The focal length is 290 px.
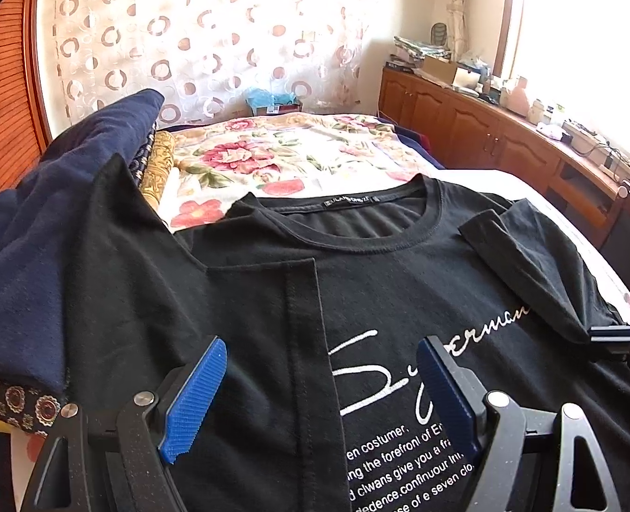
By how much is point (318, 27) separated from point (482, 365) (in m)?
2.02

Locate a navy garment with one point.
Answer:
[14,251]

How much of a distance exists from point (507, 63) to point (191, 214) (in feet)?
6.57

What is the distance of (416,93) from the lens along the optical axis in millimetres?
1574

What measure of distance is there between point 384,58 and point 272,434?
7.480ft

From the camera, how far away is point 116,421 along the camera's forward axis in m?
0.06

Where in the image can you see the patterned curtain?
[215, 26]

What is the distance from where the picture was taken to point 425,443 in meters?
0.13

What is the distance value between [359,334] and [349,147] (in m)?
0.96

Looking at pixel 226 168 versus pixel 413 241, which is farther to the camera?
pixel 226 168

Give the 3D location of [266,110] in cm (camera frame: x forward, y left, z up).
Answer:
(158.1, 29.4, 87.9)

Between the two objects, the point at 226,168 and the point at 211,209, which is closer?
the point at 211,209

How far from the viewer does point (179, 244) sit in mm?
183

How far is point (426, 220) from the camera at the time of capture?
0.882 ft

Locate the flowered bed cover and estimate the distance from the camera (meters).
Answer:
(280, 157), 0.928 meters

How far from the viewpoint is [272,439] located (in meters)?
0.12

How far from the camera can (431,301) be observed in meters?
0.20

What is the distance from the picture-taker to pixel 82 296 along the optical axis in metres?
0.11

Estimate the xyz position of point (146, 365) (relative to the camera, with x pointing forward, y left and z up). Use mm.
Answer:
(127, 90, -57)
